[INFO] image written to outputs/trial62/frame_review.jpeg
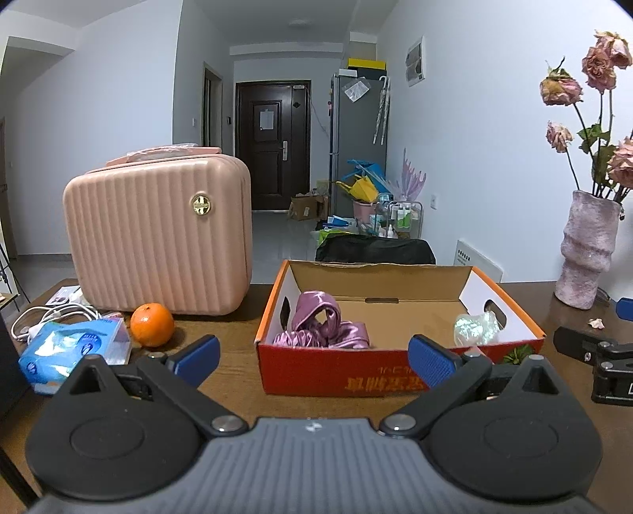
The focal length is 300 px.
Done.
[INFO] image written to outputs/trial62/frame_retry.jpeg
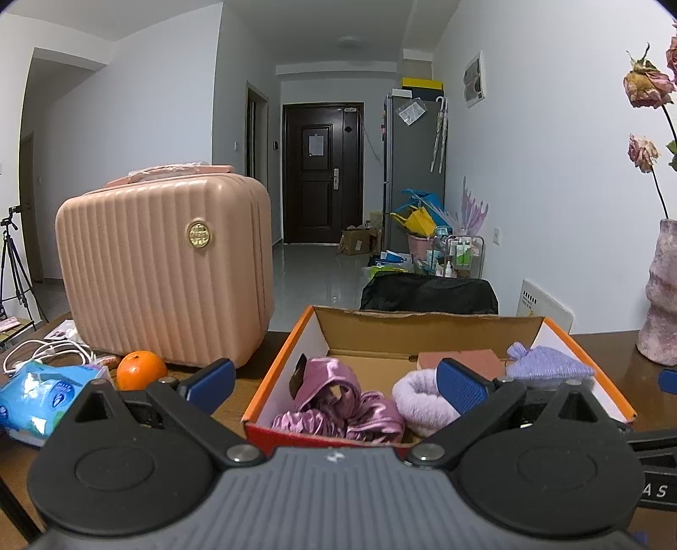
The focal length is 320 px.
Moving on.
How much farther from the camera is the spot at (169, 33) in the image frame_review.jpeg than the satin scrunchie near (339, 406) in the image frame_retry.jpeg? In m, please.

1.56 m

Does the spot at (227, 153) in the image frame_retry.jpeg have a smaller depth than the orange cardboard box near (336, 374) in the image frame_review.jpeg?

no

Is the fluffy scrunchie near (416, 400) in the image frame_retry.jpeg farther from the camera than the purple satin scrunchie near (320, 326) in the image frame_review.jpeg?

no

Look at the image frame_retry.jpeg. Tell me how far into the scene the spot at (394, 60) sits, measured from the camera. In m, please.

approximately 3.46 m

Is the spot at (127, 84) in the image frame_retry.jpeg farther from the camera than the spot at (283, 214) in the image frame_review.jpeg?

no

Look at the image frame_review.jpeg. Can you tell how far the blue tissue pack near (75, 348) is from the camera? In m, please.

approximately 0.25 m

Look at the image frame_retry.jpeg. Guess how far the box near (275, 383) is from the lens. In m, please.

approximately 0.26 m

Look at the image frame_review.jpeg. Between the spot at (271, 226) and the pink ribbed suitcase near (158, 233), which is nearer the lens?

the pink ribbed suitcase near (158, 233)

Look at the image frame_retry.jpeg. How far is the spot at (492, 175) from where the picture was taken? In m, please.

approximately 1.64 m

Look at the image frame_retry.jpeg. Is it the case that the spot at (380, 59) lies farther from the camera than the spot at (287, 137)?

no

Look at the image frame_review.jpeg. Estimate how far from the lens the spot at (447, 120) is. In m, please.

approximately 1.45 m

